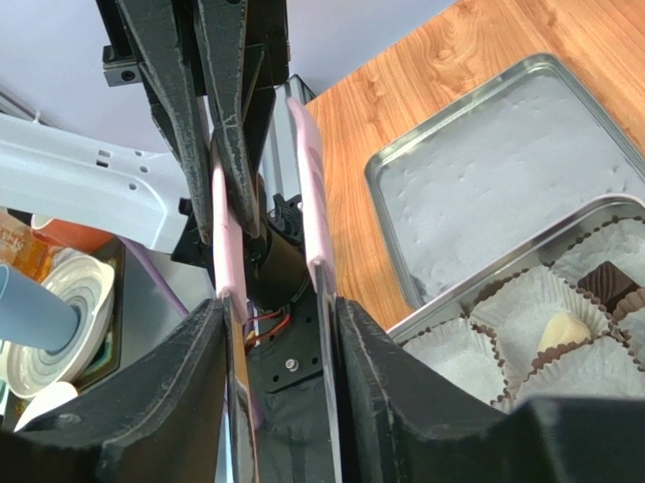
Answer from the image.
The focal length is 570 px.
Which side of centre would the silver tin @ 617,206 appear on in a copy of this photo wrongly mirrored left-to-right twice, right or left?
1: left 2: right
2: right
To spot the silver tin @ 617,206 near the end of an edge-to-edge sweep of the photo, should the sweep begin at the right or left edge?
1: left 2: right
1: left
